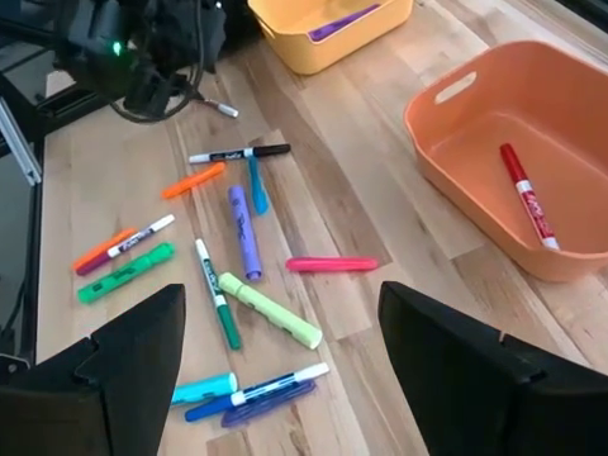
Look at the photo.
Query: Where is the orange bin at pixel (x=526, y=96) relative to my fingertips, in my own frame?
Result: right: 26.0 centimeters, up: 3.6 centimeters, forward: 32.4 centimeters
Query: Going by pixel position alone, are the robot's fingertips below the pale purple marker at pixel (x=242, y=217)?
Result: yes
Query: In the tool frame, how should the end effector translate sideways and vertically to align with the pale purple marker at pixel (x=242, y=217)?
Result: left: 1.8 centimeters, down: 9.2 centimeters
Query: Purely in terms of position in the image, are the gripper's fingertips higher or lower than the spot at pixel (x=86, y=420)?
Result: higher
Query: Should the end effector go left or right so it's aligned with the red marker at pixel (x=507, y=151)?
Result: right
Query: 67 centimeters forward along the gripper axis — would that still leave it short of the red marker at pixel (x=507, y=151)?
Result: no
